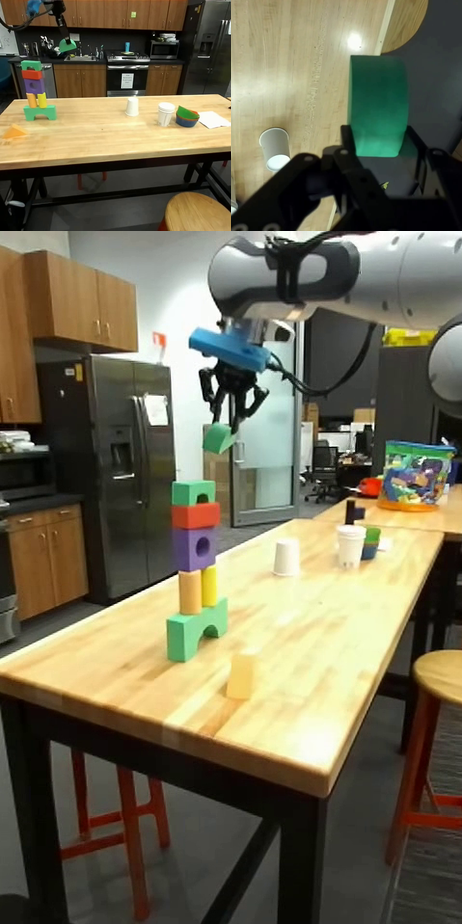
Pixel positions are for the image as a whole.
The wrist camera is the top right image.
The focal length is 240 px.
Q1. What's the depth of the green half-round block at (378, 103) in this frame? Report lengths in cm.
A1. 16.4cm

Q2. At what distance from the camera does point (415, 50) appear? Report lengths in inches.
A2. 81.5in

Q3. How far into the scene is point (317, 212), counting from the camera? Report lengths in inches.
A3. 38.2in

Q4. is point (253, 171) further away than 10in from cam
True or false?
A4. True

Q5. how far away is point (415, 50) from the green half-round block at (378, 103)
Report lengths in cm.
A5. 206.5cm

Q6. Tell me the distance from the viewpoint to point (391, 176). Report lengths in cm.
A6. 299.3cm

